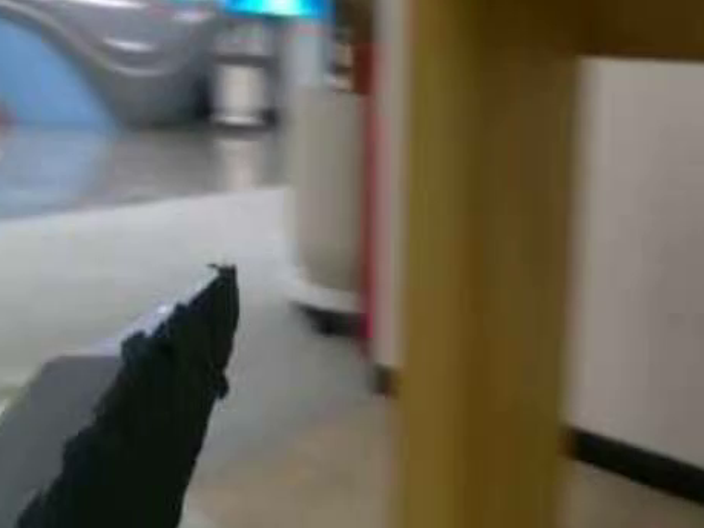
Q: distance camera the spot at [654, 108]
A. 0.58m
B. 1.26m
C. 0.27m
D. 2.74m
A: B.
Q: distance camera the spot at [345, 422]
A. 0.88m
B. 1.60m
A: B.
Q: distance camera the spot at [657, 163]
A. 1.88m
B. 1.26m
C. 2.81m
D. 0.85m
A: B.
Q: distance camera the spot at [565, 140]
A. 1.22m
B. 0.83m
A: B.
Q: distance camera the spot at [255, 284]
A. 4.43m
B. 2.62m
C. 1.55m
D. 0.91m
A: B.
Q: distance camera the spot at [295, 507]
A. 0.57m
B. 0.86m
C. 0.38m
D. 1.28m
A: D.
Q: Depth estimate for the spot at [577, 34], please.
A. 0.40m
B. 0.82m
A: B.
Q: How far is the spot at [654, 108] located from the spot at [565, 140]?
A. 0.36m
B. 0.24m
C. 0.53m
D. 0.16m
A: C.
